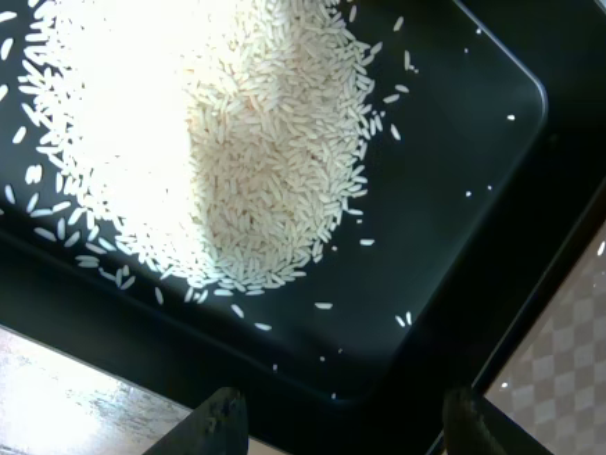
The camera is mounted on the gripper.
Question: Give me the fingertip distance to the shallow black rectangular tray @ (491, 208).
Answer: 13.6 cm

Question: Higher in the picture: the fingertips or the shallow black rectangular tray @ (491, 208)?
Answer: the shallow black rectangular tray @ (491, 208)

